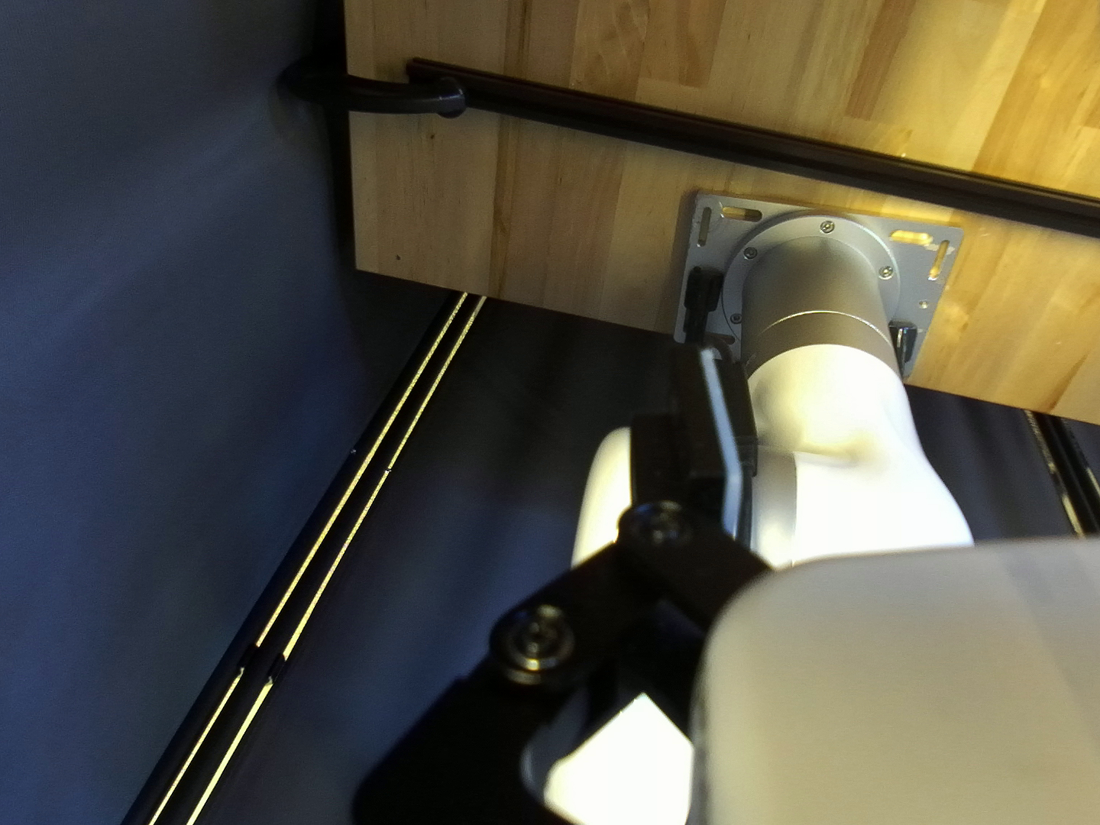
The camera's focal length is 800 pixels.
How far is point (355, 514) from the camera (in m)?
0.764
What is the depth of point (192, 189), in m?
0.458
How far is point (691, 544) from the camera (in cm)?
9.8
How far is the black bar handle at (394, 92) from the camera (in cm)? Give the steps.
Actual span ≈ 12.5 cm
Endpoints: (280, 77), (466, 103)
Apparent span = sqrt((466 - 280)^2 + (103 - 77)^2) = 188 px
Distance = focal length * actual span / apparent span = 800 * 12.5 / 188 = 53.2 cm
